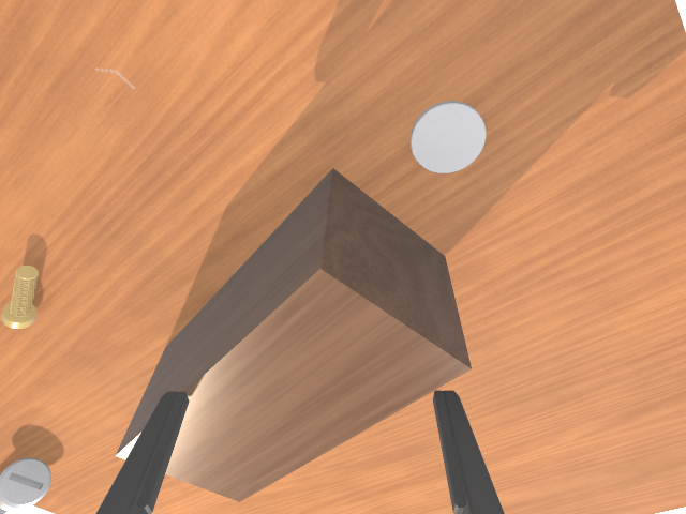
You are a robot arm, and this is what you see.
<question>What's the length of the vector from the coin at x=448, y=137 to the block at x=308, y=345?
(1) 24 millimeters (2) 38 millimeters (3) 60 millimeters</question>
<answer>(3)</answer>
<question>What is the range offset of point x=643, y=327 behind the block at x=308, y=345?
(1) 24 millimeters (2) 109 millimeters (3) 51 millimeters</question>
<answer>(3)</answer>
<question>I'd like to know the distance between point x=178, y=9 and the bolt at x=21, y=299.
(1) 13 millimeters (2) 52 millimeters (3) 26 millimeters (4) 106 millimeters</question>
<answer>(4)</answer>
